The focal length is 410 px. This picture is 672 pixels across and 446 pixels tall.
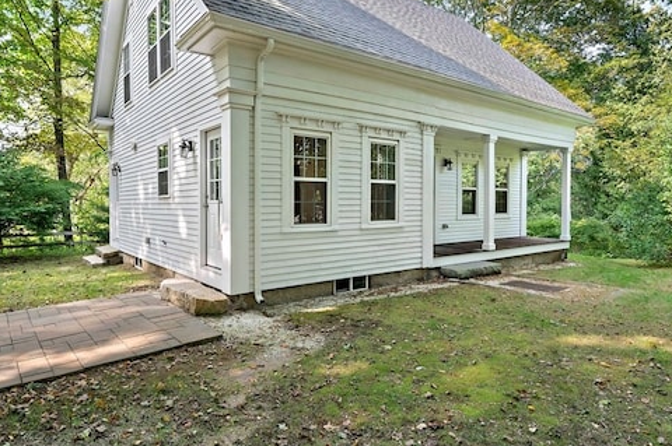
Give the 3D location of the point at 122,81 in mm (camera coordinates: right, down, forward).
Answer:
(-5804, -3846, 10707)

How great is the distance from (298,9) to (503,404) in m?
6.42

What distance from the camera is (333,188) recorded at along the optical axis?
271 inches

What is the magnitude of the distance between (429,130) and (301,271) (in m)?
3.99

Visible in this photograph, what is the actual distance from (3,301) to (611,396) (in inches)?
323

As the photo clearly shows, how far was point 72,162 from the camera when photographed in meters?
19.5

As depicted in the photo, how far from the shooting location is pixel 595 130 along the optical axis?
58.3 ft

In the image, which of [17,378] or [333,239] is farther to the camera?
[333,239]

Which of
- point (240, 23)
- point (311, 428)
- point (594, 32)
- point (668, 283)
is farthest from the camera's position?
point (594, 32)

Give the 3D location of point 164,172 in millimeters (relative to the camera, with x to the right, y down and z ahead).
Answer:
(-3592, -1062, 8359)

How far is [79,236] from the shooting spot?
46.8 feet

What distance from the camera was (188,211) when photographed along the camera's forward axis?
7.21 metres

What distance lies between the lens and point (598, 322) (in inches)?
231

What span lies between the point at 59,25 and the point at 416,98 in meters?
16.0

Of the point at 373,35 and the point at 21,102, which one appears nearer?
the point at 373,35

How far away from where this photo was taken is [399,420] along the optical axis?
3.11 m

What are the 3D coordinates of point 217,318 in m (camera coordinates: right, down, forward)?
(-1.61, 1.28, 5.54)

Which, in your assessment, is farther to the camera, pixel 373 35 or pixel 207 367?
pixel 373 35

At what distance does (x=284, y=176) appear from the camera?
6288 millimetres

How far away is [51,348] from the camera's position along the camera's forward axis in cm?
426

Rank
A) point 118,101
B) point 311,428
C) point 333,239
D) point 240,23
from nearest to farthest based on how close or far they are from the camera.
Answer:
point 311,428 → point 240,23 → point 333,239 → point 118,101

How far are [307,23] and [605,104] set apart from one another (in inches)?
653

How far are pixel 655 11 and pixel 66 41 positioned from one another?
83.9 feet
